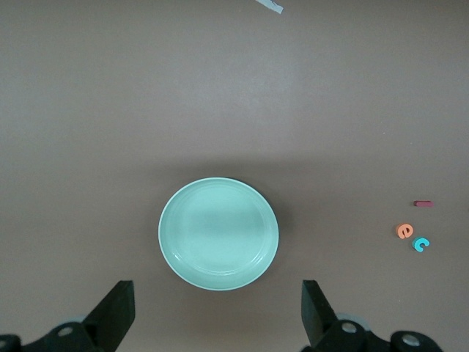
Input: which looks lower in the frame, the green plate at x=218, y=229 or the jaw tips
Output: The jaw tips are lower in the frame.
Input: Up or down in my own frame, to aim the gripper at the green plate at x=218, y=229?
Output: Move the gripper down.
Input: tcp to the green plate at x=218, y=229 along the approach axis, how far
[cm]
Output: 31.4 centimetres or so.
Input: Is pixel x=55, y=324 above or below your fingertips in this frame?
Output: Pixel x=55, y=324 appears below the fingertips in the frame.
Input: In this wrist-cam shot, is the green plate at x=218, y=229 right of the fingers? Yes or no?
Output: no
